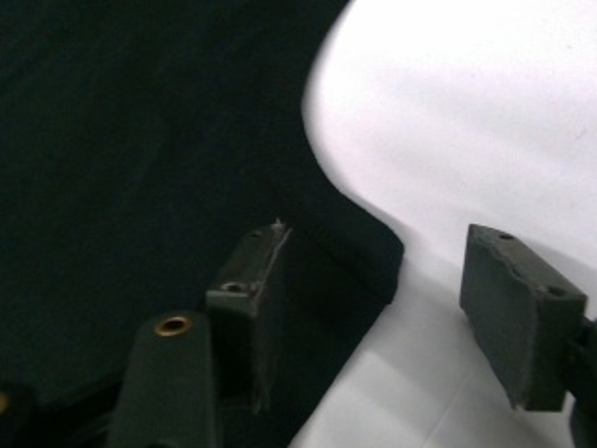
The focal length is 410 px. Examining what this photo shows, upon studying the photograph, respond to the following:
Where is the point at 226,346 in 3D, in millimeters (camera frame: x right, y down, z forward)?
(-12, 21, 70)

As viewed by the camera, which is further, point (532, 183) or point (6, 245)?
point (6, 245)

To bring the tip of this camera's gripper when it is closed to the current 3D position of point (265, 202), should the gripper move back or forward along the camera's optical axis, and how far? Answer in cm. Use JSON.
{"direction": "forward", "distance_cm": 2.5}

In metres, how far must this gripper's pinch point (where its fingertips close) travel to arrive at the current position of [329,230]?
0.018

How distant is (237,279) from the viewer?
0.241 feet

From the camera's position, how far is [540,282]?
6.5 cm

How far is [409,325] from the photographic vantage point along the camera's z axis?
0.112 meters

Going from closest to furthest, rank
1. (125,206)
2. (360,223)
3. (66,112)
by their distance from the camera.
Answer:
(360,223)
(125,206)
(66,112)

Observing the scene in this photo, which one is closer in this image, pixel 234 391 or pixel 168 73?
pixel 234 391

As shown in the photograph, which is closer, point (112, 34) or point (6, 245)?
point (6, 245)

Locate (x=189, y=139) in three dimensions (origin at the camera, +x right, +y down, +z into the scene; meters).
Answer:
(-0.040, -0.032, 0.155)

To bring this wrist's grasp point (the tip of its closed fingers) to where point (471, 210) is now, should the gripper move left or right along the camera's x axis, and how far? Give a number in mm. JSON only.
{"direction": "right", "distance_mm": 33}

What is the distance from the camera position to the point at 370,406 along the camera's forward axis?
10.7 cm

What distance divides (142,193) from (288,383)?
86 millimetres

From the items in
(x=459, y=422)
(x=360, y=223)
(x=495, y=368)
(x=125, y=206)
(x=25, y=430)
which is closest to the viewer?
(x=25, y=430)

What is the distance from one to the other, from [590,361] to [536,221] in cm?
6.2

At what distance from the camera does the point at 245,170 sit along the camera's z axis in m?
0.143

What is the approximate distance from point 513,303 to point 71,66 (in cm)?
20.5

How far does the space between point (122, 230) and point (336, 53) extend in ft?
0.337

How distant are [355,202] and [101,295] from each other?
0.297ft

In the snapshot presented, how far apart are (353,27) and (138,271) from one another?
0.396 ft

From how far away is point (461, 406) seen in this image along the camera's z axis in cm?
10.0

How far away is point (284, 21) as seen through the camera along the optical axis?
0.165 m

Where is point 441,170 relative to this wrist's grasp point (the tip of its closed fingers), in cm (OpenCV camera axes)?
(2.6, -2.3, 1.4)

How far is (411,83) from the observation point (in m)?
0.140

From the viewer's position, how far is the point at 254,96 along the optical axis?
154 mm

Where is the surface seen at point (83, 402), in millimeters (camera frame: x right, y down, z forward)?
(-32, 27, 63)
